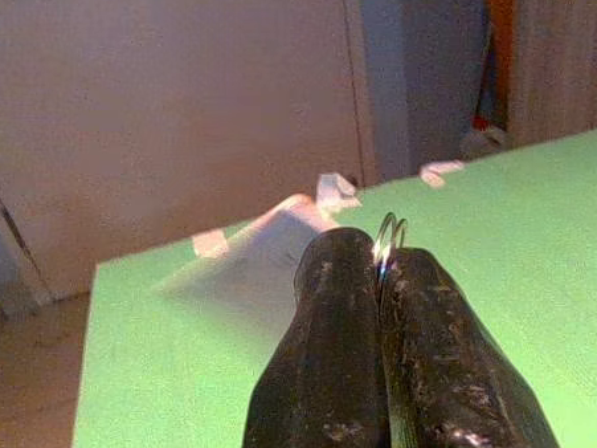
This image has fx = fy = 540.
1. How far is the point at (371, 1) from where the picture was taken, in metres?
1.182 metres
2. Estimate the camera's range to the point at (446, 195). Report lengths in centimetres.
55.8 centimetres
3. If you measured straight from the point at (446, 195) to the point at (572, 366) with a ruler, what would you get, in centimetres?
24.8 centimetres
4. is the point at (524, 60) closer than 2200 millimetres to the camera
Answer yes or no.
yes
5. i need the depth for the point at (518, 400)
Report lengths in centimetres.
5.9 centimetres
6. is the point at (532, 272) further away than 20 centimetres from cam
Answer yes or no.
yes
